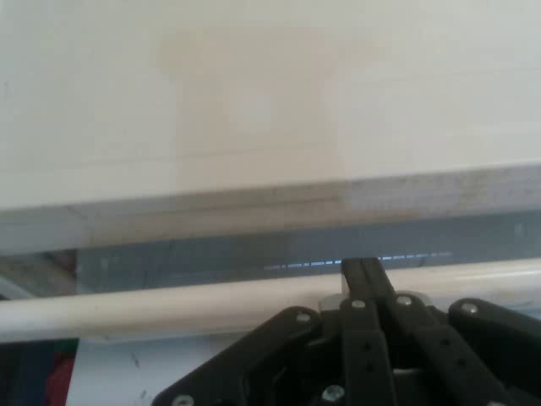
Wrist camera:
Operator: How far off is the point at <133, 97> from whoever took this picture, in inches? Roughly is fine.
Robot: 10
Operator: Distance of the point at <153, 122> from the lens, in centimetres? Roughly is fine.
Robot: 26
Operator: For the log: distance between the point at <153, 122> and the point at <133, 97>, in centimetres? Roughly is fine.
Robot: 2
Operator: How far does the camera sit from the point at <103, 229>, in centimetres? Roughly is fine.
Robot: 26
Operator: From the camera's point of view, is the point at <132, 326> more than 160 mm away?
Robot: Yep.
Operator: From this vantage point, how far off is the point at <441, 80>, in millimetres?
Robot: 259
